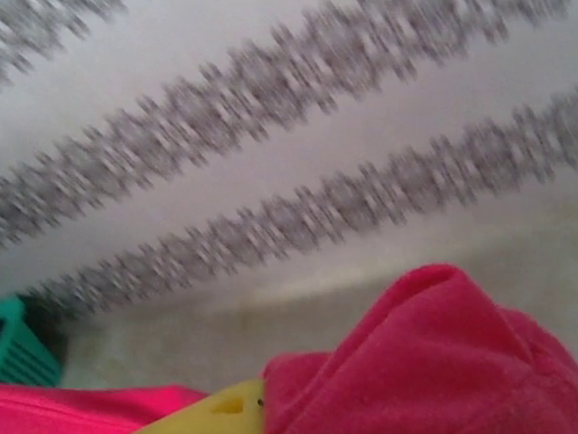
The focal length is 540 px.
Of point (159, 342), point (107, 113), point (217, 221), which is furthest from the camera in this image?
point (159, 342)

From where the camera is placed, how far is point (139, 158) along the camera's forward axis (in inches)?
17.30

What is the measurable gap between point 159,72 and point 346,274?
0.826ft

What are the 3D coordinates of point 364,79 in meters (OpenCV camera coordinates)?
(0.052, -0.095, 0.367)

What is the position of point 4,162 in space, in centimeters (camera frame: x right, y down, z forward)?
(-24.7, -4.8, 45.5)

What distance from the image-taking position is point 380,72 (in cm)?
36.1

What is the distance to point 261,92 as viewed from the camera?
0.38 m

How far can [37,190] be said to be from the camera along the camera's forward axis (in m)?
0.48

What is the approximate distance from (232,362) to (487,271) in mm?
248

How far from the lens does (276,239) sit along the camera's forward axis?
500mm

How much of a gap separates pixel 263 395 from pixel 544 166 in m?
0.39

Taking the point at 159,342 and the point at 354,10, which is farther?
the point at 159,342

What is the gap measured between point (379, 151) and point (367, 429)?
14.16 inches

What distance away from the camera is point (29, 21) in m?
0.35

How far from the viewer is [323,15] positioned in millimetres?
335

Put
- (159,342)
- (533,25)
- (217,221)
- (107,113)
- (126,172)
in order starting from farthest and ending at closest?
(159,342) → (217,221) → (126,172) → (107,113) → (533,25)

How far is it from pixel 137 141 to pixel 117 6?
0.12m

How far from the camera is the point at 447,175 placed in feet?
1.39

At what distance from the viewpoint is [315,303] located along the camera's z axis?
0.51m

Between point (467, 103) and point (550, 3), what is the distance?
8.1 centimetres

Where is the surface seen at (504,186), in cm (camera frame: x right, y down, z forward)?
(17.0, -2.4, 42.6)

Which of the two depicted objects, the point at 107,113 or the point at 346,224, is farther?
the point at 346,224

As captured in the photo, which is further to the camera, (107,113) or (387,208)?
(387,208)
